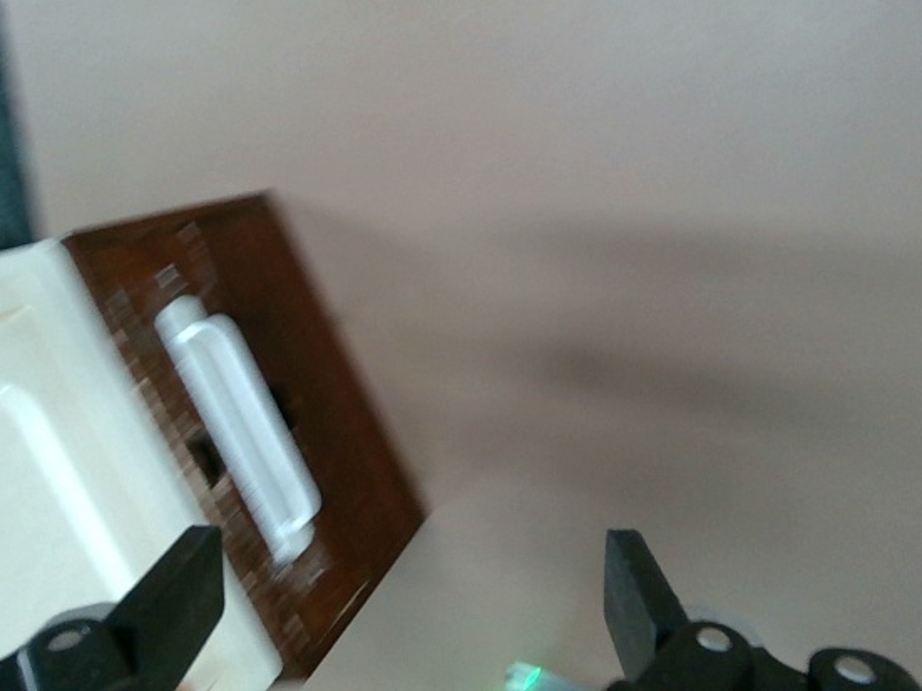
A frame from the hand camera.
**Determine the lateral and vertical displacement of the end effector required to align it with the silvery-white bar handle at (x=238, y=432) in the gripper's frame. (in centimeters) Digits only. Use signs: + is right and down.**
(-14.6, 9.5)

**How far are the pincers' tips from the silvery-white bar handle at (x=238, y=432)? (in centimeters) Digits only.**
34.3

